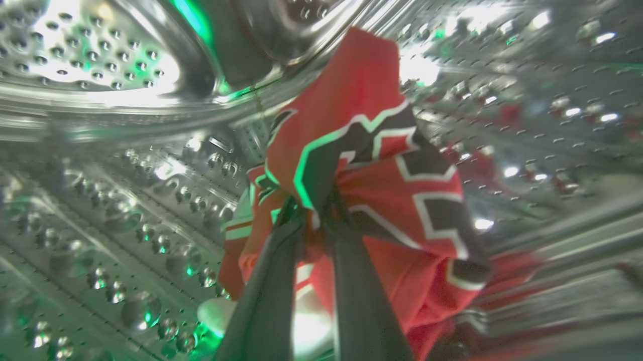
Input: distance camera the spot at pixel (280, 26)
Tell me briefly.
Output: Estimated at 27 cm.
Input: Work out how far the spot at pixel (320, 26) is from the camera's viewpoint. Answer in a sentence.
Output: The camera is 28 cm from the spot at pixel (320, 26).
Input: Tell me the distance between the camera and the spot at pixel (267, 39). Tell me briefly.
Output: 27 cm.
Input: Checking: how far is the spot at pixel (228, 63) from my camera right now? Tell me briefly.
Output: Maybe 28 cm.
Input: Can you tell how far the spot at pixel (255, 78) is from the camera? Tell me briefly.
Output: 30 cm from the camera.
Input: What's the z-distance of the spot at pixel (259, 37) from the camera? Tell me briefly.
Output: Estimated at 27 cm.
Input: Find the distance between the spot at pixel (291, 14) and the camera. Answer in a sentence.
Output: It's 26 cm away.
